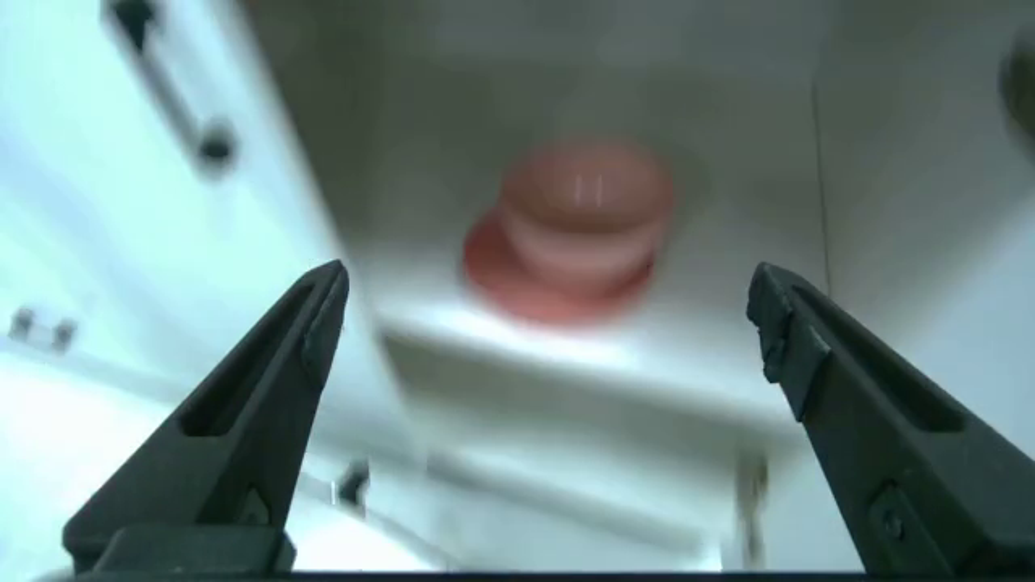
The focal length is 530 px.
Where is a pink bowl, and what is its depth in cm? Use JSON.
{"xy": [587, 196], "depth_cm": 43.7}
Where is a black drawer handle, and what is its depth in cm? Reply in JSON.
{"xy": [206, 143], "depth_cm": 29.2}
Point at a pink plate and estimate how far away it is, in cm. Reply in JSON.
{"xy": [523, 296], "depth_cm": 40.8}
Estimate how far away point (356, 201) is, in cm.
50.5
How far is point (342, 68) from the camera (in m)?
0.633
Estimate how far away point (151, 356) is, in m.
0.650
